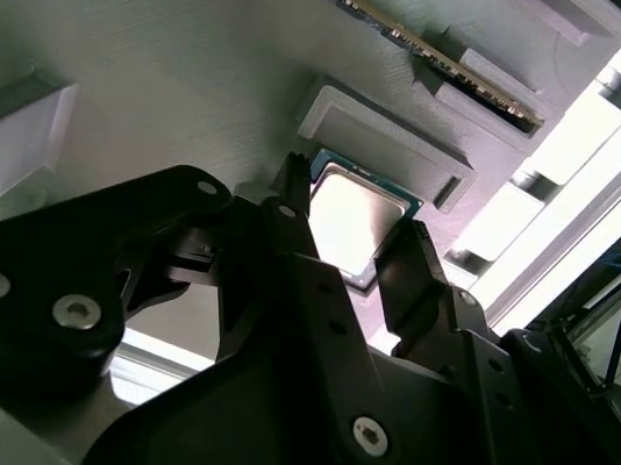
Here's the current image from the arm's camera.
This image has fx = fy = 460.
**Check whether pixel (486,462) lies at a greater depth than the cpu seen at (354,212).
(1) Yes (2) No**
2

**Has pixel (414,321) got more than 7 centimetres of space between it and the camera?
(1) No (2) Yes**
2

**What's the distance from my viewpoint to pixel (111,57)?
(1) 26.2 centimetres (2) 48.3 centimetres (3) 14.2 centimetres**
3

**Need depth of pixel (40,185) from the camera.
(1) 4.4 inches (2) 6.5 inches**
2

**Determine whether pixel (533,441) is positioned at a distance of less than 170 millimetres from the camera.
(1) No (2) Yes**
2

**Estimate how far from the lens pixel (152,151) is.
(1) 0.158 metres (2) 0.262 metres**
1

